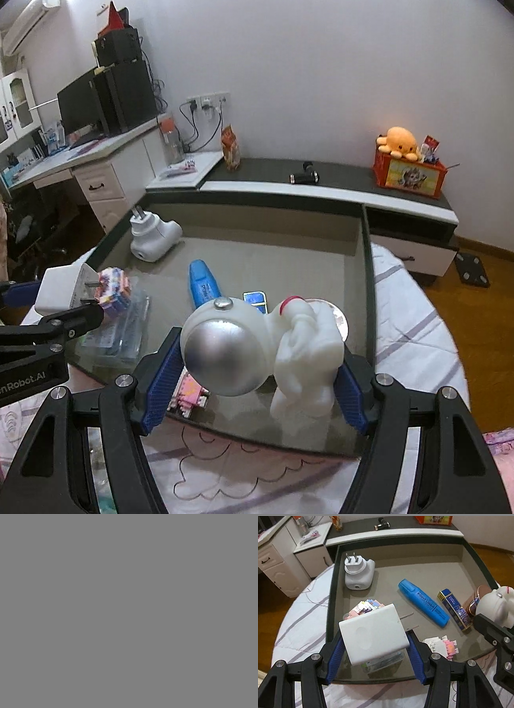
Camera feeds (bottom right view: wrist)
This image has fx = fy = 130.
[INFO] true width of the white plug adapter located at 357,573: 5.2 cm
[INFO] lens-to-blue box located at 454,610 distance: 17.5 cm
